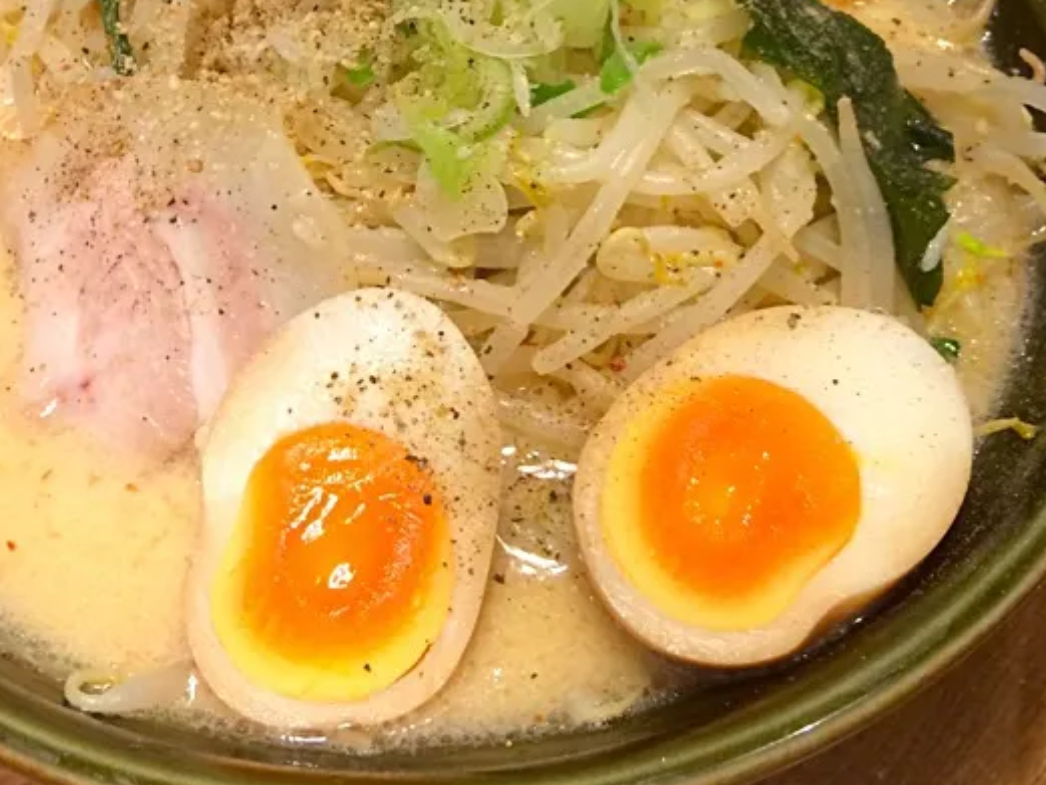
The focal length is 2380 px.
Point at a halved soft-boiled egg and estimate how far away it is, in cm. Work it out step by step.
Pixel: (346, 516)
Endpoints: (294, 729), (394, 292)
Size in pixels = √((394 - 294)² + (729 - 292)²) = 448 px
True size ≈ 5.4 cm
Depth = focal length · true size / size in pixels = 2380 · 5.4 / 448 = 28.7 cm
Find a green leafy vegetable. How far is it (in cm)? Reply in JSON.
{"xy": [860, 83], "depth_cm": 31.9}
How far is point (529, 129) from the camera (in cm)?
32.3
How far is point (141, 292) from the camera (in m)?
0.32
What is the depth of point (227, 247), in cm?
32.5
